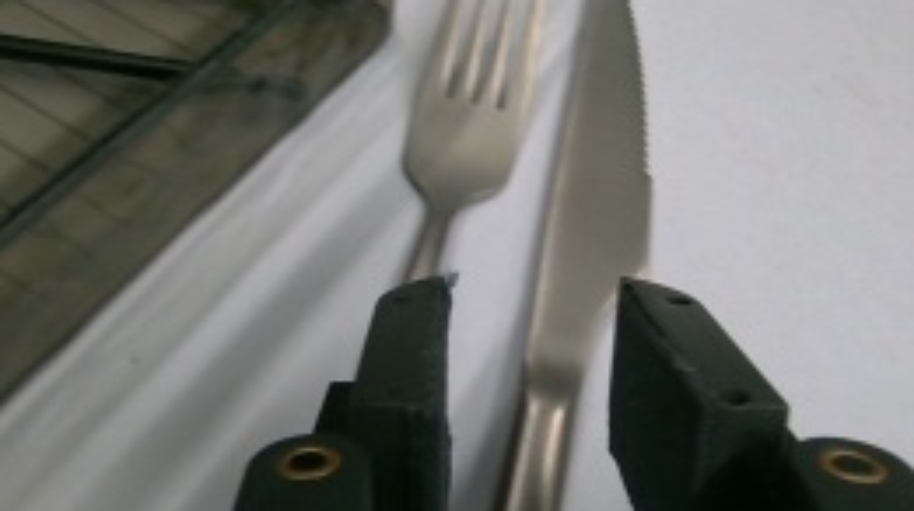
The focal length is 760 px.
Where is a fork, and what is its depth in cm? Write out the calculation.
Location: (474, 99)
Edge pixels: (418, 88), (526, 118)
Size in the image = √((526 - 418)² + (118 - 88)²) = 112 px
True size ≈ 2.5 cm
Depth = focal length × true size / size in the image = 760 × 2.5 / 112 = 17.0 cm
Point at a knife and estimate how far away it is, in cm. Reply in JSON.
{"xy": [597, 229], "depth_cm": 15.6}
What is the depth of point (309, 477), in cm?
6.9
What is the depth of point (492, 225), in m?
0.156
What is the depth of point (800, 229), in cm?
16.3
